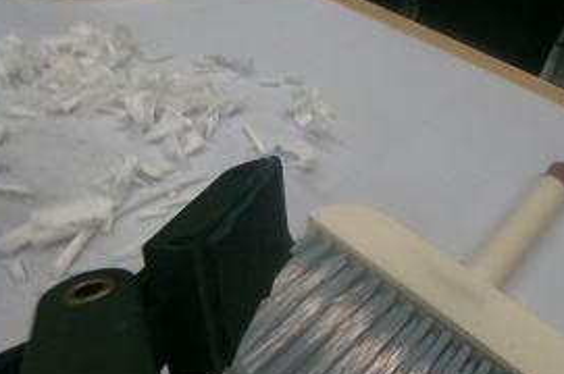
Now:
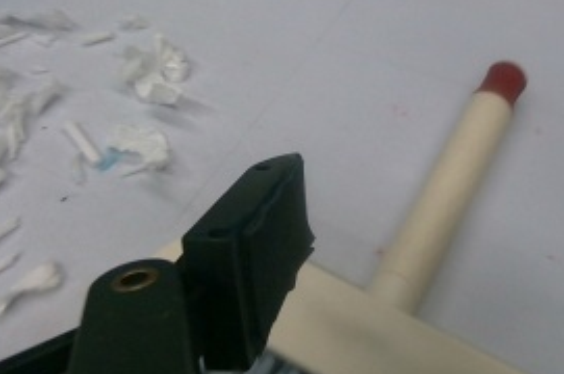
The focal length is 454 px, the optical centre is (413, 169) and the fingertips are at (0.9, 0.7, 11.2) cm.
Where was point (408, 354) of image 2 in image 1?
[495, 313]
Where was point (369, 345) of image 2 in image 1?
[468, 298]
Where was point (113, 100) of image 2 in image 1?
[277, 122]
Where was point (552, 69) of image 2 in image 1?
out of view
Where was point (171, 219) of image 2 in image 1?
[312, 202]
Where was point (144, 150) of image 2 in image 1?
[300, 154]
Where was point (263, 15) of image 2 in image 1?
[384, 99]
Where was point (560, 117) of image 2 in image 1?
out of view
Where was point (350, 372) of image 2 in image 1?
[452, 309]
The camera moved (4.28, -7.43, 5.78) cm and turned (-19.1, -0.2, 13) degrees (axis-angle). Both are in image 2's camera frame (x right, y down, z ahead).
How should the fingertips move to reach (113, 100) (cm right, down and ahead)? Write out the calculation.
Match in image 1: (277, 122)
Lens distortion: small
Corrected for the turn = (277, 122) rotated by (19.1, 0.2, -13) degrees = (242, -5)
Parallax in x = 242 − 113 = 129 px
Pixels from centre = 242 − 413 = -171 px
Depth = (focal length × move right − pixels from centre × move ahead) / parallax = (454 × 4.28 − (-171) × 5.78) / 129 = (1943.12 − (-988.38)) / 129 = 2931.5 / 129 = 22.7 cm
Right of the camera ≈ -15.2 cm
Down from the camera ≈ -3.5 cm
From the fingertips = (right, down, depth) − fingertips = (-15.2, -3.5, 22.7) − (0.9, 0.7, 11.2) = (-16.1, -4.2, 11.5) cm
Between the fingers? no
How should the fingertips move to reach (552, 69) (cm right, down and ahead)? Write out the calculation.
Match in image 1: out of view, so can't triangulate
Depth by eye ≈ 26.6 cm
Right of the camera = (x − centre x) × depth / focal length = (552 − 413) × 26.6 / 454 = 8.1 cm
Down from the camera = (y − centre y) × depth / focal length = (69 − 169) × 26.6 / 454 = -5.9 cm
From the fingertips = (right, down, depth) − fingertips = (8.1, -5.9, 26.6) − (0.9, 0.7, 11.2) = (7.2, -6.6, 15.4) cm
Between the fingers? no
